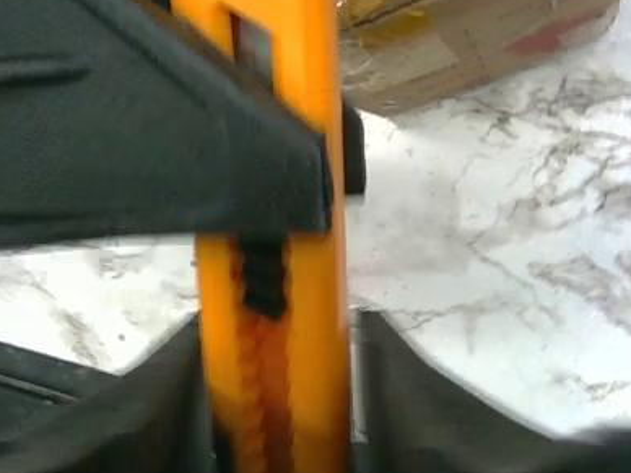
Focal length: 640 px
How far off is point [534, 78] from whoever took this picture? around 32.3 cm
How far from the camera would you say point [139, 311] is? around 40.6 cm
I need to know which of point [65, 46] and point [459, 103] is farther from the camera. point [459, 103]
